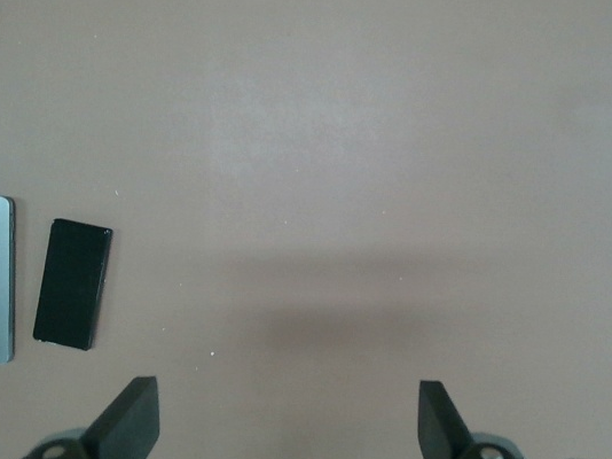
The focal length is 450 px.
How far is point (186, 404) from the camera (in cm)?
57.5
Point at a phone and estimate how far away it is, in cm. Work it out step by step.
Pixel: (72, 285)
Endpoints: (62, 345), (83, 222)
Apparent size = √((83 − 62)² + (345 − 222)²) = 125 px
Real size ≈ 15.8 cm
Depth = focal length × real size ÷ apparent size = 450 × 15.8 ÷ 125 = 56.9 cm
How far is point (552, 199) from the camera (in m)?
0.55
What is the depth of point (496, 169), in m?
0.55
